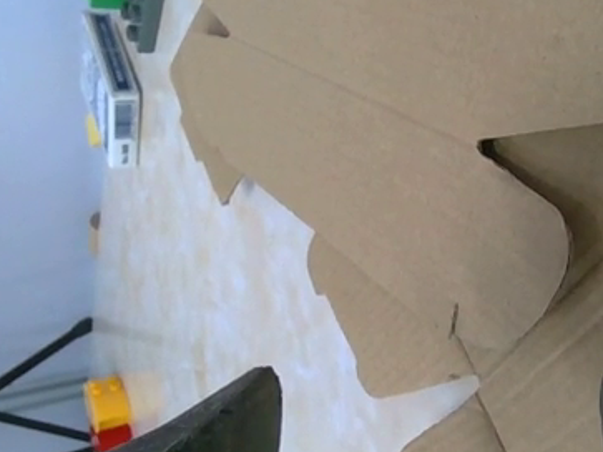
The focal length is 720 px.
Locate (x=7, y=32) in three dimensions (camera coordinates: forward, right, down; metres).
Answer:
(0.574, -0.201, -0.135)

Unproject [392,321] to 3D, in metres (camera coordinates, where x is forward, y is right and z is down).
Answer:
(0.214, 0.027, 0.029)

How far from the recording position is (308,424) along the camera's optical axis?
31.3cm

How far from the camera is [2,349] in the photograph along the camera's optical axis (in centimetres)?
96.2

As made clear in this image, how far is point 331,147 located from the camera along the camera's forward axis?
23.3 cm

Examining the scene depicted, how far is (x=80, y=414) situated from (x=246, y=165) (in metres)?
0.846

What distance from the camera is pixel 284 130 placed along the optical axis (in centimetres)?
26.5

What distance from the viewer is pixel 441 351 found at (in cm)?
19.7

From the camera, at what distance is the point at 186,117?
364 millimetres

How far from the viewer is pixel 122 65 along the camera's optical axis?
0.518 meters

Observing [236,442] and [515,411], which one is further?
[515,411]

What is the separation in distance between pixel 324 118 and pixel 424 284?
0.241 feet

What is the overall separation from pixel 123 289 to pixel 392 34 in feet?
1.756

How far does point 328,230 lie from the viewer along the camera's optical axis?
9.29 inches

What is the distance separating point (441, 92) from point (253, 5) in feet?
0.401

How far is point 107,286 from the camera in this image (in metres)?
0.765

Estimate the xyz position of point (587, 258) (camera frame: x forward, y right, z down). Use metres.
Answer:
(0.142, 0.059, 0.006)

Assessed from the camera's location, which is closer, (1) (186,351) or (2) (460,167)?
(2) (460,167)

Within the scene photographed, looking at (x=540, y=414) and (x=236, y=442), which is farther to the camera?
(x=540, y=414)

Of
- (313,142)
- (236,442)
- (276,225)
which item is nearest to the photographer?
(236,442)

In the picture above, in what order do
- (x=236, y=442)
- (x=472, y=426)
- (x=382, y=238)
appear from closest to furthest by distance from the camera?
(x=236, y=442) < (x=472, y=426) < (x=382, y=238)

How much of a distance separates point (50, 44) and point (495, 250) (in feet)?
1.647

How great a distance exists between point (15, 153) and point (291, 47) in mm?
482
